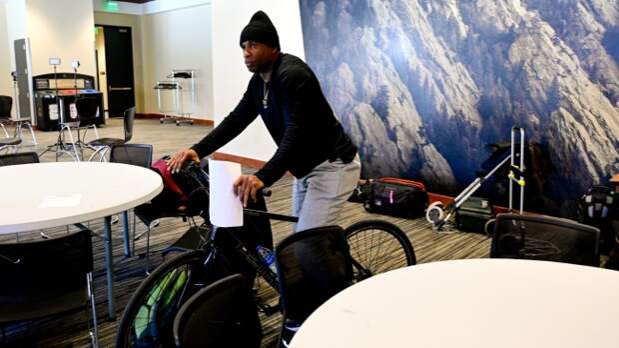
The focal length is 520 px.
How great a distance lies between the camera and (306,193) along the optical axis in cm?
246

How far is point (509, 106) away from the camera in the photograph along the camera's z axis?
450 cm

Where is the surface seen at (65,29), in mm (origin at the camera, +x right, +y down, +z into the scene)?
(-5251, -3104, 11227)

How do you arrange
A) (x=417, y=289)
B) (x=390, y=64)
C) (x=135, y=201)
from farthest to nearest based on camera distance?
(x=390, y=64) > (x=135, y=201) > (x=417, y=289)

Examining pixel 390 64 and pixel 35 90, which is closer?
pixel 390 64

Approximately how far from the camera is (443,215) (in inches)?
182

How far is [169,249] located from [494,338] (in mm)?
1871

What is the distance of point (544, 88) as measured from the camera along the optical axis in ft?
14.0

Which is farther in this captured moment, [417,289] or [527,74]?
[527,74]

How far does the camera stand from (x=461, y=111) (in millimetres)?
4828

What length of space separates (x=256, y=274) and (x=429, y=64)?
130 inches

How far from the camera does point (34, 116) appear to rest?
36.2ft

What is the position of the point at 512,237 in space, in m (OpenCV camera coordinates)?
(0.78, 0.24, 2.01)

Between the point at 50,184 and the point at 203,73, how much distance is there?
1005cm

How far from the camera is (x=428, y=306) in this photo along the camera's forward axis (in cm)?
128

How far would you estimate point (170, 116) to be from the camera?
1338cm

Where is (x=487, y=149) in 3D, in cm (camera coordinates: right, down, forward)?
(161, -22, 473)

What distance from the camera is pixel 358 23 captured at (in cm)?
547

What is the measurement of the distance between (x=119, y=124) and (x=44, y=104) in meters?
1.93

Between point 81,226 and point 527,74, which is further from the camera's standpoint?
point 527,74

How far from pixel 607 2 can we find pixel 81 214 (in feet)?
12.7

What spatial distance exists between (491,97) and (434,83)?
58 centimetres

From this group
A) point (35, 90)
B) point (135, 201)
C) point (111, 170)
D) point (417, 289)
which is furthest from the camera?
point (35, 90)
